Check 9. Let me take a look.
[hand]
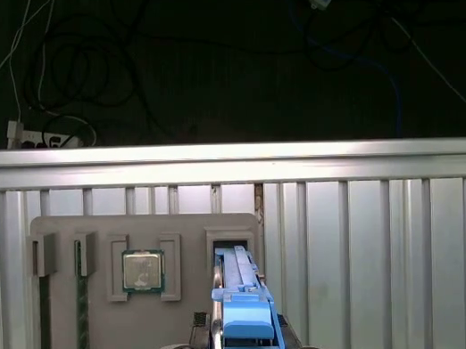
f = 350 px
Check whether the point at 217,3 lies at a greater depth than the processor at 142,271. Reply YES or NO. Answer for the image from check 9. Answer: YES
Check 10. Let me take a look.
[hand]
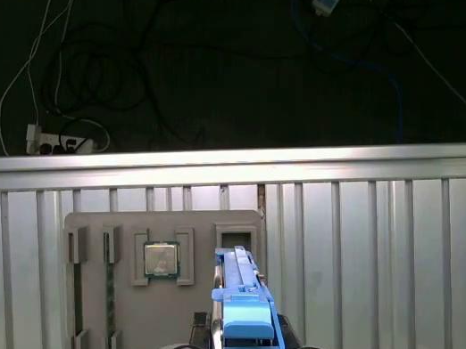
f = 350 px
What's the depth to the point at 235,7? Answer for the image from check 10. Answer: 1232 mm from the camera.
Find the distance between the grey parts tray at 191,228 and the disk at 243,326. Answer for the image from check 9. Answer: Around 203 mm.
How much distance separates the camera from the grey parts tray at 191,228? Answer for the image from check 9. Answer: 317 mm from the camera.
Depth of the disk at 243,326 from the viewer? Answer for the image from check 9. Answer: Close to 119 mm.
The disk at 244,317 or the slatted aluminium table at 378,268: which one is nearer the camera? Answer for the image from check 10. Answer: Pretty sure it's the disk.
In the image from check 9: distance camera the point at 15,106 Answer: Looks like 1136 mm.
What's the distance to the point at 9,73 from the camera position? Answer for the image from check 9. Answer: The point at 9,73 sits about 1142 mm away.
